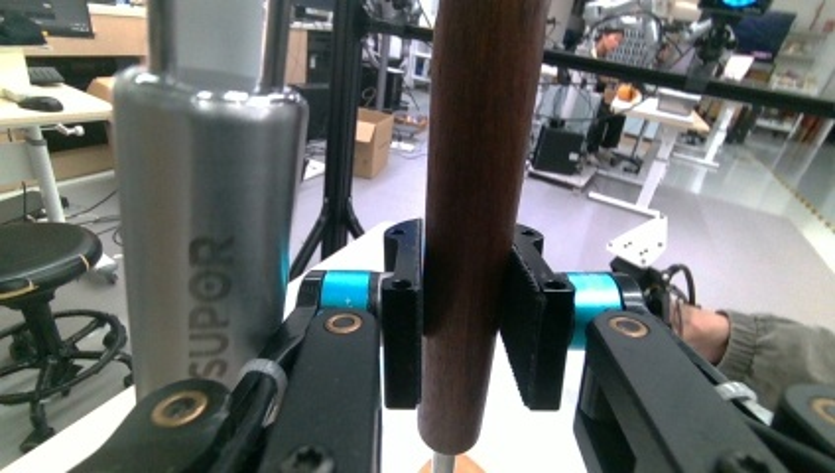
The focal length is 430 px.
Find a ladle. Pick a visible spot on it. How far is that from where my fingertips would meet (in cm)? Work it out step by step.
Where the fingertips would meet: at (454, 264), depth ≈ 11.4 cm
Ladle: at (477, 198), depth ≈ 8.3 cm
Forward = object depth - fingertip depth = 8.3 - 11.4 = -3.1 cm
Right of the fingertips ≈ 0.2 cm
Down from the fingertips ≈ -1.5 cm
Total distance = √(forward² + right² + down²) = √((-3.1)² + 0.2² + (-1.5)²) = 3.4 cm
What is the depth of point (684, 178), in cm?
416.3
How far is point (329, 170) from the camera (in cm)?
158.3
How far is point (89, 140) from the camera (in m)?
2.25
